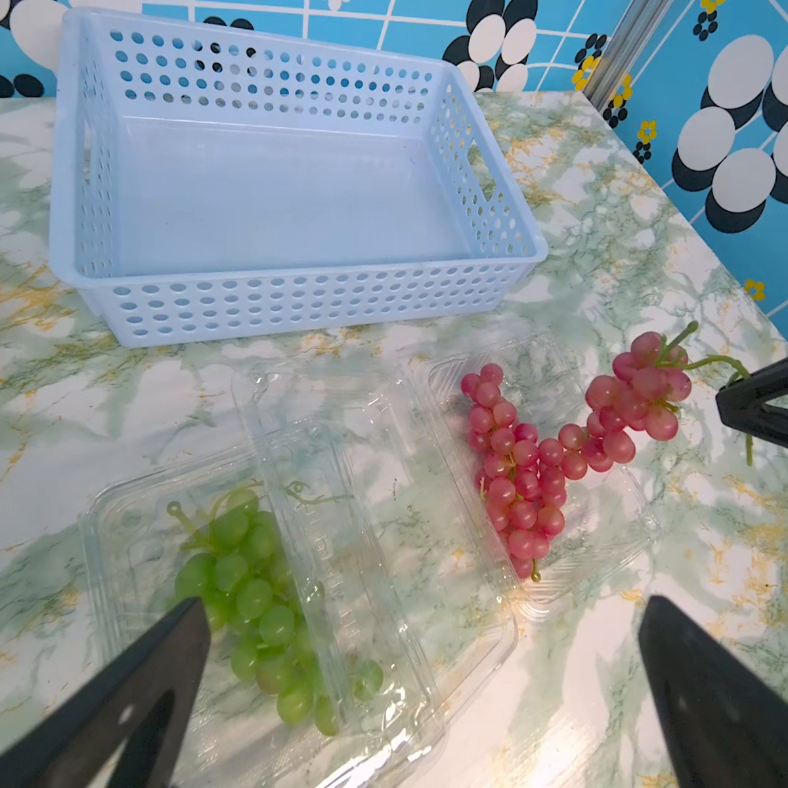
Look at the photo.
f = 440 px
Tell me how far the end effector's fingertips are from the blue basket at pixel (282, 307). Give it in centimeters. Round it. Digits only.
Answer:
27
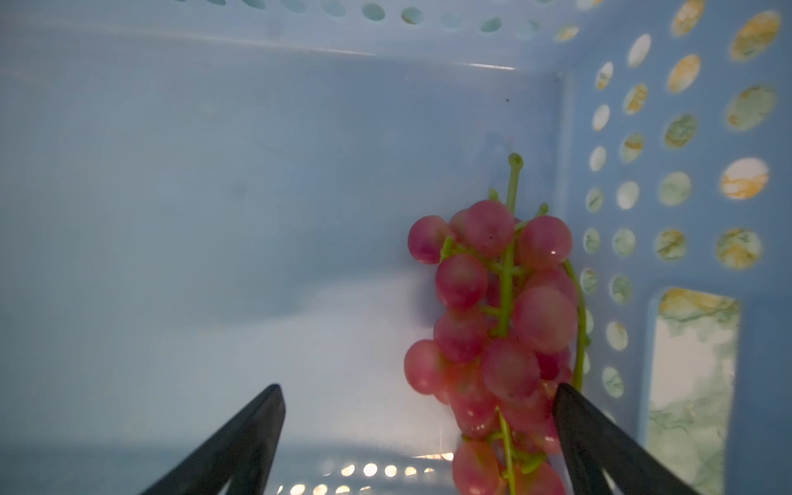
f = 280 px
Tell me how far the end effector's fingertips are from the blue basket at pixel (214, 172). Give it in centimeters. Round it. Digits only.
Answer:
12
